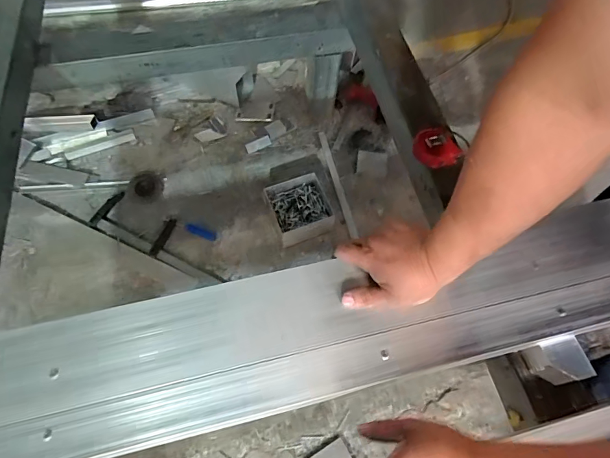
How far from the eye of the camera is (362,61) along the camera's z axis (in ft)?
4.751

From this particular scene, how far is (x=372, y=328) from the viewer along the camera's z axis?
0.480 meters

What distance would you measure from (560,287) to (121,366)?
0.524 metres

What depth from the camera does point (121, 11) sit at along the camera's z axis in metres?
1.539

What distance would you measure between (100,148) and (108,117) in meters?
0.099

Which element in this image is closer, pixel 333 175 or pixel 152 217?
pixel 152 217

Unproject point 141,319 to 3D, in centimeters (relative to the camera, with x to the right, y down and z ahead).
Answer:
(-18.8, 10.4, 47.3)

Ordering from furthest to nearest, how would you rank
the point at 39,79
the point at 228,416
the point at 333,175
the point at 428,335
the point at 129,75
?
the point at 333,175, the point at 129,75, the point at 39,79, the point at 428,335, the point at 228,416

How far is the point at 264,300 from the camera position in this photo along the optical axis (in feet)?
1.596

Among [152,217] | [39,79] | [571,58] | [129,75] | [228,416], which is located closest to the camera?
[571,58]

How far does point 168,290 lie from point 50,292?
1.011ft

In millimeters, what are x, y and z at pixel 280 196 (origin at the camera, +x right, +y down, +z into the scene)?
(-69, -93, 1141)

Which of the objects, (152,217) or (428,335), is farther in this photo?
(152,217)

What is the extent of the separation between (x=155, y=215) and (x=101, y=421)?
78.9 cm

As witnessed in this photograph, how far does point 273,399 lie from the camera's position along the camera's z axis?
0.440 m

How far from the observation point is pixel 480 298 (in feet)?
1.655

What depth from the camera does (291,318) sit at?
48.2 cm

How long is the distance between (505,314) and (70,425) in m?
0.491

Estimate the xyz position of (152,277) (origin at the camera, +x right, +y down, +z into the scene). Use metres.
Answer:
(-0.399, 0.124, 1.064)

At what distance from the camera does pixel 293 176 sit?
1.232 meters

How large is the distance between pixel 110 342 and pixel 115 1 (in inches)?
60.42

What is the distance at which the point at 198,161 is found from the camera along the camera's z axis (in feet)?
4.108

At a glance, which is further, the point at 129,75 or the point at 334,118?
the point at 334,118
